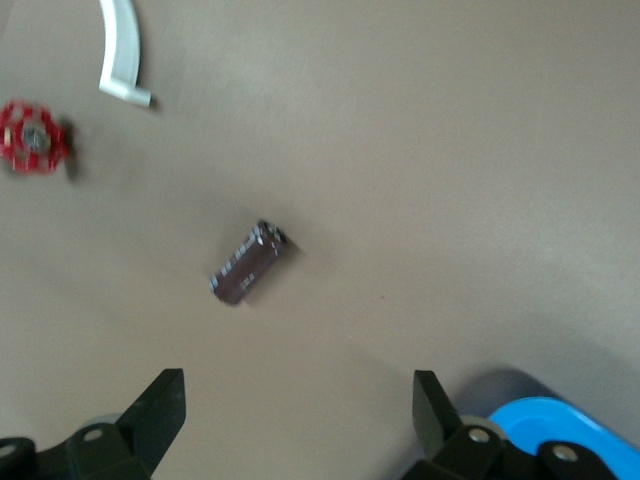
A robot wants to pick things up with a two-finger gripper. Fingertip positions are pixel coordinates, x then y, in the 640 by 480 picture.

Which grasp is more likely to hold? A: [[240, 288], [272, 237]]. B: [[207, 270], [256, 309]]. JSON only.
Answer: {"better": "B", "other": "too_narrow"}

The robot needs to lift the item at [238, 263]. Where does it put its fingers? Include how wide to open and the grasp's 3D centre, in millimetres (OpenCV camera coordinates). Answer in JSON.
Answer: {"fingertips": [[230, 242], [278, 283]], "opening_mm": 47, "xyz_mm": [-51, 14, 291]}

